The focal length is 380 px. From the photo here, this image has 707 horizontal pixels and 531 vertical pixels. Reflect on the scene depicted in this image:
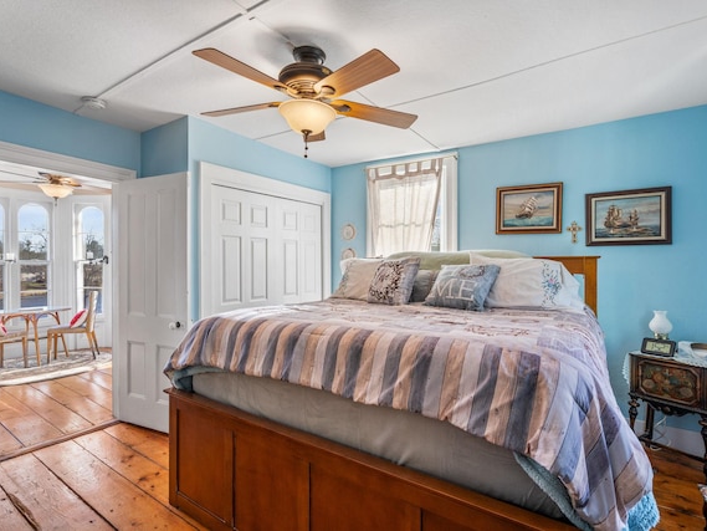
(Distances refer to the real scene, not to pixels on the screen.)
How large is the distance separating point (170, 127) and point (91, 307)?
10.7 ft

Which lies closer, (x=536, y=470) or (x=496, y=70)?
(x=536, y=470)

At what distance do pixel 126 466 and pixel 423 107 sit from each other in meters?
3.25

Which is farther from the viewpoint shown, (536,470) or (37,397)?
(37,397)

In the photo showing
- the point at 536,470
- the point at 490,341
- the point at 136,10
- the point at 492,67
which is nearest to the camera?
the point at 536,470

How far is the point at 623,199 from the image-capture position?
3.06 metres

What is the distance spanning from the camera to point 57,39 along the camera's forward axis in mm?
1999

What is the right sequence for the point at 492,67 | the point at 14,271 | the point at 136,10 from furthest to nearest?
the point at 14,271 > the point at 492,67 > the point at 136,10

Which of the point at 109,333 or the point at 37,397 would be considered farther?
the point at 109,333

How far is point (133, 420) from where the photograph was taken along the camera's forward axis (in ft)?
10.3

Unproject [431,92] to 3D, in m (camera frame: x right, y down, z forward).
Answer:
(0.54, -1.19, 2.63)

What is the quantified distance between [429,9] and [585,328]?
1709 millimetres

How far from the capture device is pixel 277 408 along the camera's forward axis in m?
1.70

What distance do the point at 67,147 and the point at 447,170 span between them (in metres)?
3.33

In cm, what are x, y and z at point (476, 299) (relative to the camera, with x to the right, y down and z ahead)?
(77, 21, 239)

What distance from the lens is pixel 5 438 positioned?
2.84 metres

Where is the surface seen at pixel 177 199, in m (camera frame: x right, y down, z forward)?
(-1.39, -0.52, 2.98)

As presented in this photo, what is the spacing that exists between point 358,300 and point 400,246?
1.37 m

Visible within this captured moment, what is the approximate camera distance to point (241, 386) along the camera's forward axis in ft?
6.02

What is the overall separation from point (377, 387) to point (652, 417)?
275 cm

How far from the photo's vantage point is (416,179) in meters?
4.05

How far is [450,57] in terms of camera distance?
219 centimetres

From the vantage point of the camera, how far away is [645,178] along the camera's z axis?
2993 mm
